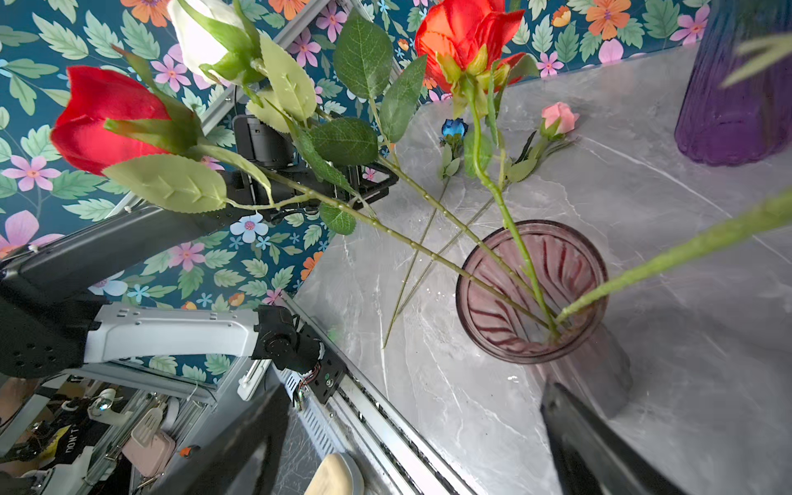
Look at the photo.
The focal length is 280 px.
Query: To avoid a collision with the purple vase @ (735, 121), should the gripper sidestep left or right?
Result: left
Query: Is the straight-line separation between the mauve vase @ (584, 359) and the gripper's fingertips more than 20 cm?
Result: nope
Query: In the wrist camera's frame, what's the left/right, up/down and forward/back translation from the mauve vase @ (584, 359) to the red rose @ (100, 152)? No need to be exact.
Result: 30 cm to the left, 13 cm up, 5 cm back
Query: is the red rose closer to the camera than the purple vase @ (735, 121) or farther? one word please
Result: closer
Query: Looking at the frame, which way is the purple vase @ (735, 121) from the mauve vase @ (584, 359), up or down?
Result: up
